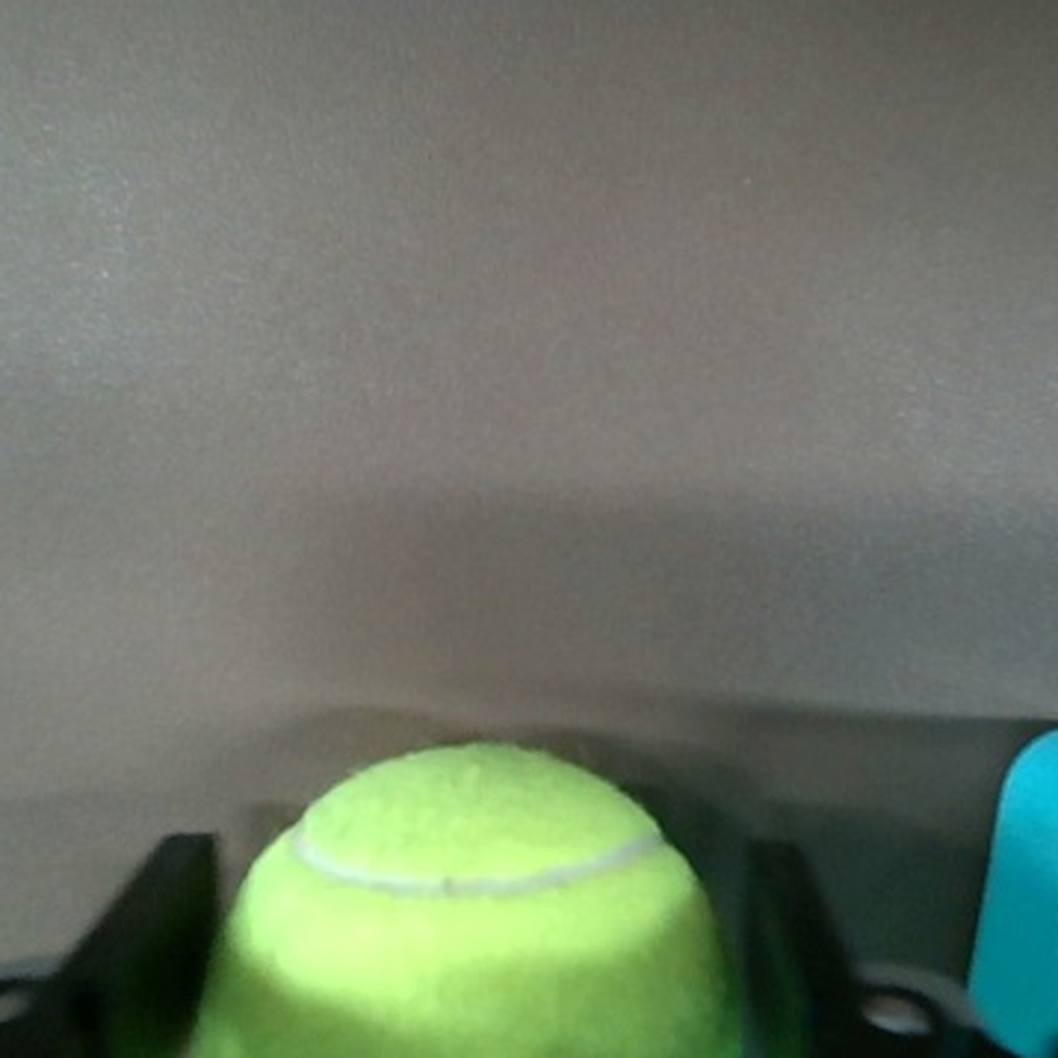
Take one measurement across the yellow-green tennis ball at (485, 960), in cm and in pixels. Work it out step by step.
True size ≈ 6.2 cm
Edge pixels: (214, 960), (722, 960)
Apparent size = 722 - 214 = 508 px
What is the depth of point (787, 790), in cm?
17.5
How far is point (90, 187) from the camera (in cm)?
16.0
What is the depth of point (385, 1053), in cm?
12.2
